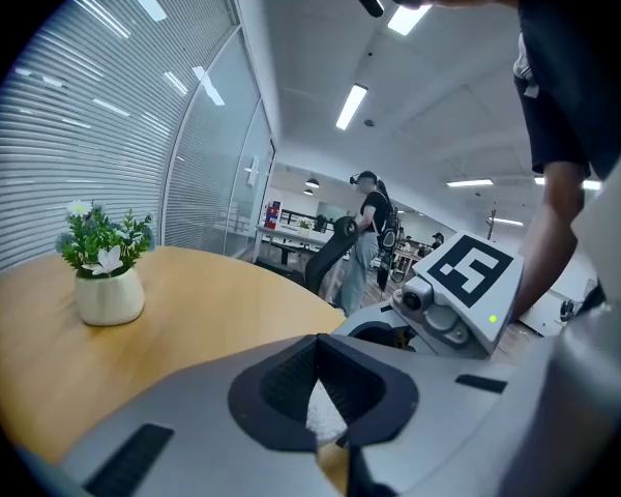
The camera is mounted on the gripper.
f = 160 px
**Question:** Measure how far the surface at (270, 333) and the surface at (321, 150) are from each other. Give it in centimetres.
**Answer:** About 394.9 centimetres.

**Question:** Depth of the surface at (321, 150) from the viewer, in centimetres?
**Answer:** About 333.0 centimetres.

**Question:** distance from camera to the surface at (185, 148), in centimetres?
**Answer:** About 80.7 centimetres.

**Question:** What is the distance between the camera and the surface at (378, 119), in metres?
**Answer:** About 2.577 metres.

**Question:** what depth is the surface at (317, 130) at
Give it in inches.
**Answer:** About 123.1 inches.

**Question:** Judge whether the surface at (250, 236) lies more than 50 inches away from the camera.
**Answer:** Yes.

